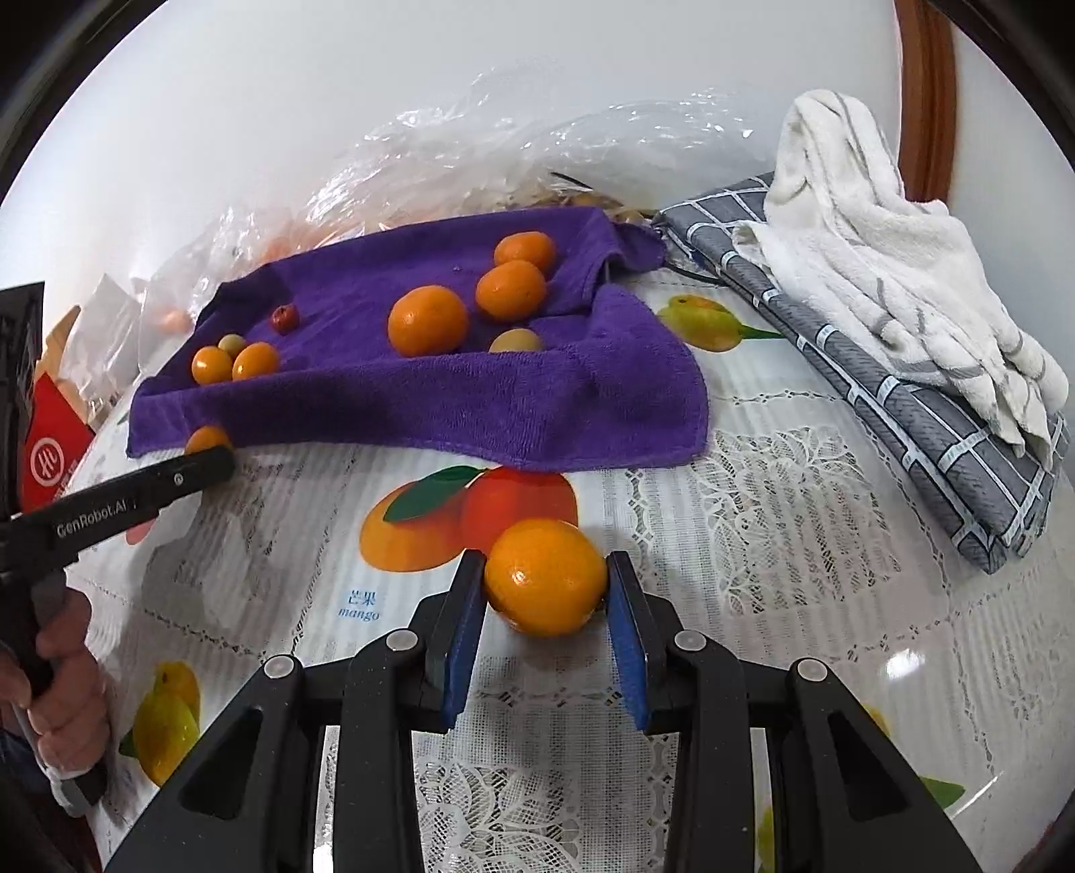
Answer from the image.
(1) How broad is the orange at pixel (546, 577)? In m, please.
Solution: Just about 0.033 m.
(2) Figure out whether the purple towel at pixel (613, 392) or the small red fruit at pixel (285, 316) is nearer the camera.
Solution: Looks like the purple towel.
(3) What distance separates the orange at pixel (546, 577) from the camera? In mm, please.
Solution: The orange at pixel (546, 577) sits about 101 mm away.
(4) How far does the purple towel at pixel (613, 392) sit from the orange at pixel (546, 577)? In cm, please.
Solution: Straight line: 7.3 cm.
